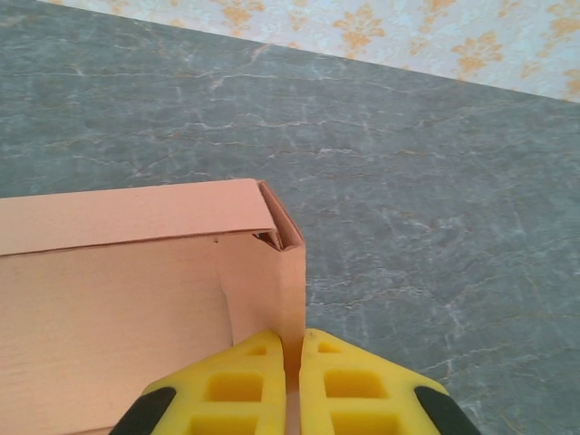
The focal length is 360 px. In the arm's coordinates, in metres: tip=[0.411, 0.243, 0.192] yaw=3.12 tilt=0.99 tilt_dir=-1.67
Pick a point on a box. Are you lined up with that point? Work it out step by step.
Box: at (128, 285)
Where the gripper would land if lowered vertically: (295, 347)
Offset right in the picture ≈ -0.053 m
Offset up in the picture ≈ 0.022 m
Picture right, in the arm's axes = (cos(yaw), sin(yaw)) = (cos(3.12), sin(3.12)) = (-1.000, 0.022)
Picture up, in the arm's axes = (-sin(yaw), cos(yaw)) = (-0.022, -1.000)
Move = offset right × picture right + offset up × picture up = -0.053 × (-1.000, 0.022) + 0.022 × (-0.022, -1.000) = (0.053, -0.023) m
Target = tip + move = (0.411, 0.243) + (0.053, -0.023) = (0.464, 0.220) m
Distance to move = √(0.053² + (-0.023)²) = 0.058 m
Lined up (within 0.02 m)? 0.058 ≥ 0.02, so no
